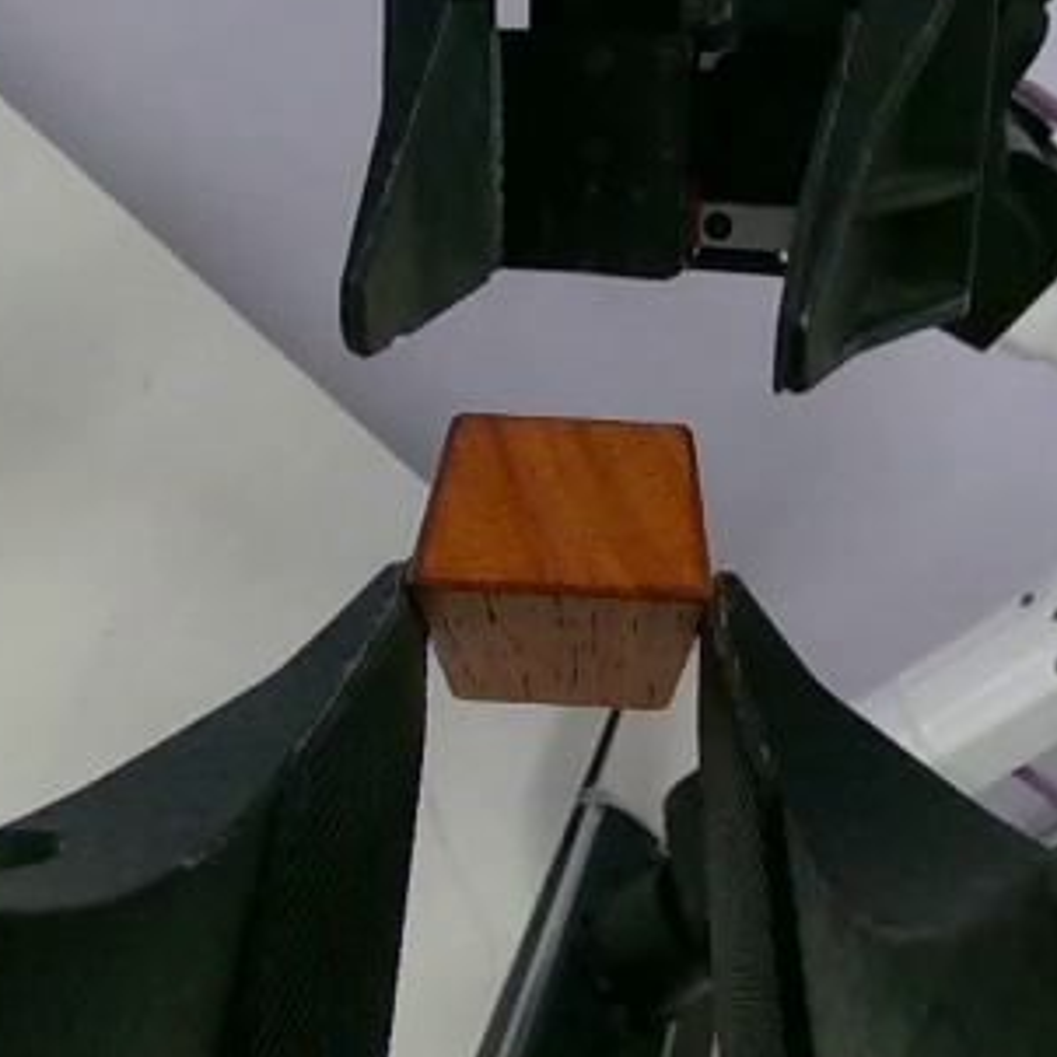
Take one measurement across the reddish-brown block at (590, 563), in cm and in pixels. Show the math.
Physical span: about 3.0 cm
Endpoints: (415, 554), (709, 570)
Span in pixels = sqrt((709 - 415)^2 + (570 - 554)^2) = 294 px
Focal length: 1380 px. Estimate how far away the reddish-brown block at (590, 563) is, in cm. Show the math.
Distance from the camera = focal length * physical span / span in pixels = 1380 * 3.0 / 294 = 14.1 cm
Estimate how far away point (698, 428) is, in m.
0.884
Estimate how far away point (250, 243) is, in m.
0.891
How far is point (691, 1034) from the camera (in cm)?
3.1
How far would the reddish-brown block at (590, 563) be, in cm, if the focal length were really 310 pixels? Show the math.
Distance from the camera = focal length * physical span / span in pixels = 310 * 3.0 / 294 = 3.2 cm
